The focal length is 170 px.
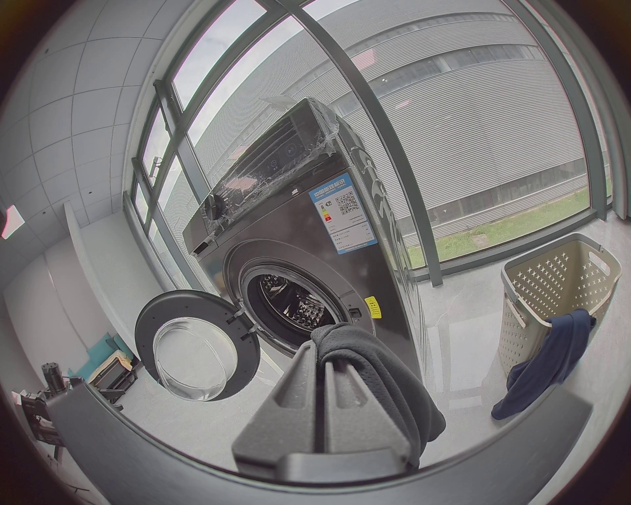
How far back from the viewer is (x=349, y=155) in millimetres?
220

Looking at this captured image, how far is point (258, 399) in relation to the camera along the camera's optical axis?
69.1cm

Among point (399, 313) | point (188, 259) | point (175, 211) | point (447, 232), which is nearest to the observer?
point (399, 313)

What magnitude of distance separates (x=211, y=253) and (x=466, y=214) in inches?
48.66

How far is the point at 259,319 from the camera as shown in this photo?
1.715ft

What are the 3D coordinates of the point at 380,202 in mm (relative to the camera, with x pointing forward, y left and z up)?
(303, -120, 94)

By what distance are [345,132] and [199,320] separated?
63.4cm

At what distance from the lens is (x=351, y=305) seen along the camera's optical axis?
1.092ft

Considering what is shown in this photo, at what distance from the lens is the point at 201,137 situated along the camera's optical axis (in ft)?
3.964

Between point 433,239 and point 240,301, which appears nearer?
point 240,301

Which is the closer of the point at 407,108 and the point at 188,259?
the point at 407,108

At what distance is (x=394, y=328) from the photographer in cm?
30.4

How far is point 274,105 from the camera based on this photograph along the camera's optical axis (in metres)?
0.881

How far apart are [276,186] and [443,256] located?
1.105 metres

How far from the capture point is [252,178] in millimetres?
273

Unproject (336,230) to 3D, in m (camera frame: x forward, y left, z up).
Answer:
(0.262, -0.032, 0.033)

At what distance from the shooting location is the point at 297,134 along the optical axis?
0.212m

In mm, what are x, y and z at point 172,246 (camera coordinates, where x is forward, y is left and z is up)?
(2213, 2290, 89)

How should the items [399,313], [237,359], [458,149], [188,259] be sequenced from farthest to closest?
[188,259]
[458,149]
[237,359]
[399,313]

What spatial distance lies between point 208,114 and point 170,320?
5.361 feet

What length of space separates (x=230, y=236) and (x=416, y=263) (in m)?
1.067

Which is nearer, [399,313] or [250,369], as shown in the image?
[399,313]

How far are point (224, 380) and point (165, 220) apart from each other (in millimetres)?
2845
